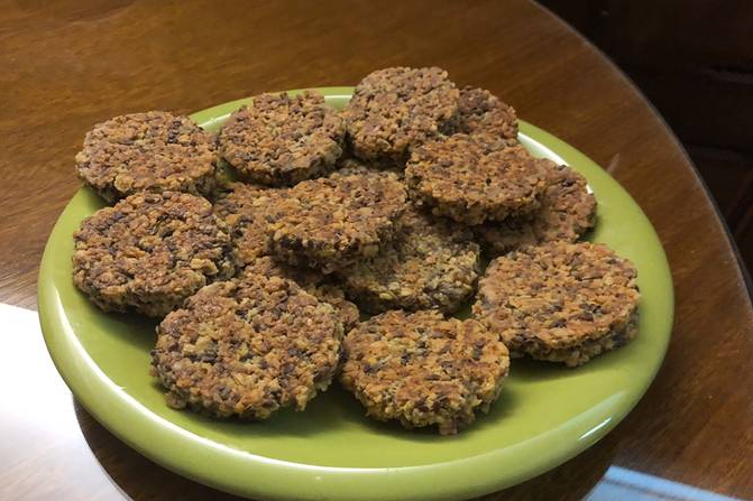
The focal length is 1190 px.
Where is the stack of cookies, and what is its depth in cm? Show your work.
Pixel: (347, 251)
Opposite edges: (77, 233), (634, 274)
Span in pixels = √((634 − 77)² + (274 − 233)²) = 559 px
Physical span ≈ 22.6 cm
Depth = focal length × physical span / span in pixels = 1190 × 22.6 / 559 = 48.1 cm
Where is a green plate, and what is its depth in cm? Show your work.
Pixel: (334, 419)
Opposite edges: (79, 397), (653, 374)
Span in pixels = √((653 − 79)² + (397 − 374)²) = 574 px
Physical span ≈ 20.6 cm
Depth = focal length × physical span / span in pixels = 1190 × 20.6 / 574 = 42.7 cm
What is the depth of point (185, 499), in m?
0.44
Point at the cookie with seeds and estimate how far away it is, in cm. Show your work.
Pixel: (248, 349)
Opposite edges: (154, 364), (340, 333)
Span in pixels = √((340 − 154)² + (364 − 333)²) = 189 px
Physical span ≈ 6.9 cm
Depth = focal length × physical span / span in pixels = 1190 × 6.9 / 189 = 43.4 cm
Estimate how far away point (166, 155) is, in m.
0.51
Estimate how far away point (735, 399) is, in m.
0.48
